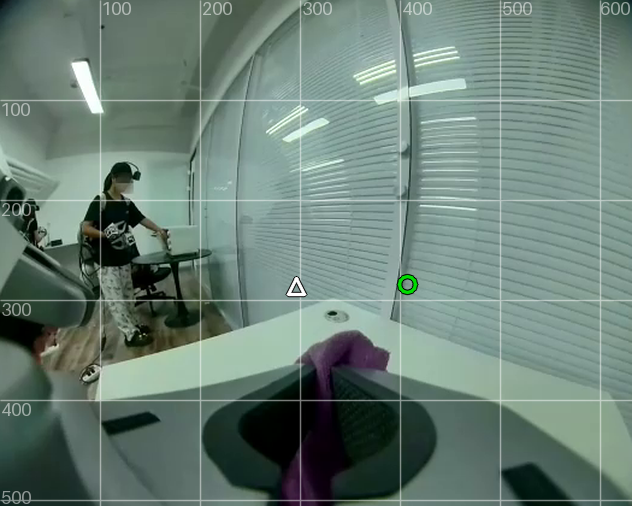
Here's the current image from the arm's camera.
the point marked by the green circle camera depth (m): 0.435
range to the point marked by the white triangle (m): 0.782
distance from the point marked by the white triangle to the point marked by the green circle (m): 0.478
